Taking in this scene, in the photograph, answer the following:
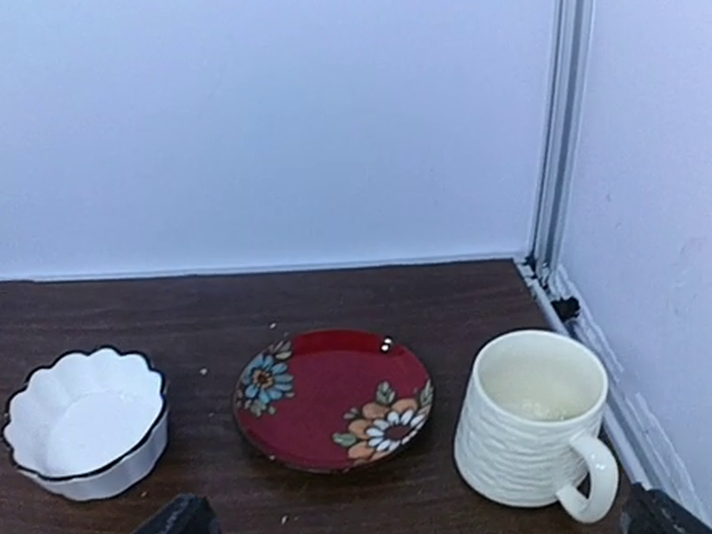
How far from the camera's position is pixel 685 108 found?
350mm

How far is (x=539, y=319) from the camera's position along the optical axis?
518 mm

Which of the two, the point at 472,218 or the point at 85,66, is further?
the point at 472,218

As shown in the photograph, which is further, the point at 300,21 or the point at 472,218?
the point at 472,218

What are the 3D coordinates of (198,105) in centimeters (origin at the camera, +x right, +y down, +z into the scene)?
(-16.9, -16.8, 54.1)

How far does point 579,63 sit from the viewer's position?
507 mm

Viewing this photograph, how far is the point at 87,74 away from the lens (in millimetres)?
515

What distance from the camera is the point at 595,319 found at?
1.770ft

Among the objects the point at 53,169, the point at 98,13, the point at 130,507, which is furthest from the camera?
the point at 53,169

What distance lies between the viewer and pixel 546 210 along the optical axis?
607mm

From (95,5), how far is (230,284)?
0.337 metres

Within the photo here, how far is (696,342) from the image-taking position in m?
0.356

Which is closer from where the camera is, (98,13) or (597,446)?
(597,446)

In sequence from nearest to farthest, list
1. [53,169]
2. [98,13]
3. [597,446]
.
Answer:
[597,446] < [98,13] < [53,169]

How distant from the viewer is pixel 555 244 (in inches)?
24.48

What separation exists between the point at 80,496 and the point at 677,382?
1.536 feet

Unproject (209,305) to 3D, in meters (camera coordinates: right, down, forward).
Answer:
(-0.153, 0.041, 0.556)

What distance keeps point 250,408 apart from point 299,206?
0.848 ft

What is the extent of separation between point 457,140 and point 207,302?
32.0 centimetres

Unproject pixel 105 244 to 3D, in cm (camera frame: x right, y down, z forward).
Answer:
(-30.4, -2.4, 61.2)

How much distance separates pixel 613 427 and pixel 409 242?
314 mm

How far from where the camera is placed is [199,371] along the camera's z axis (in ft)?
1.547

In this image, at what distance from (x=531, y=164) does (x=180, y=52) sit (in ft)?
1.334
